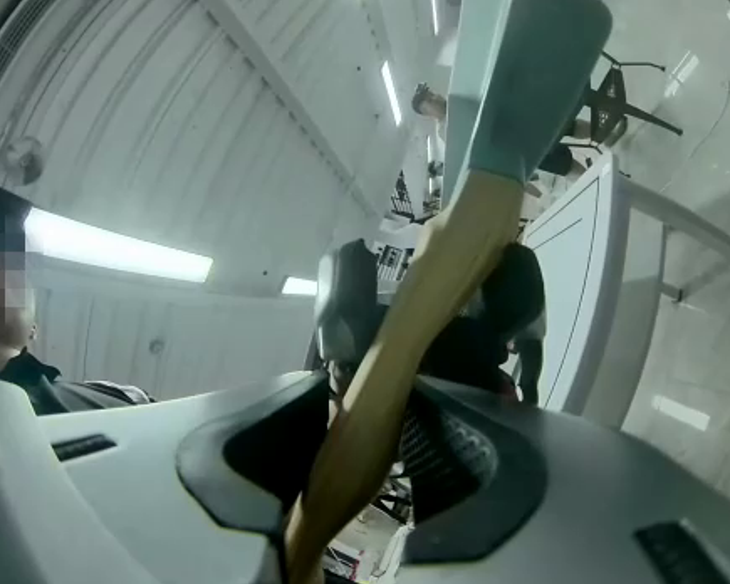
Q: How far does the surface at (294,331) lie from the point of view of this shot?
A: 409.1 cm
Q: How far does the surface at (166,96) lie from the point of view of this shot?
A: 113.2 cm
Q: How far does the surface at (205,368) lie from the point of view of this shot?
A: 253.9 cm
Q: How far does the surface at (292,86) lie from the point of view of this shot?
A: 180.5 cm
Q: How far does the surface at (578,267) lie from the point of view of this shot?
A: 43.0 cm
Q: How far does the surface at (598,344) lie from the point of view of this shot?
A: 32.6 cm
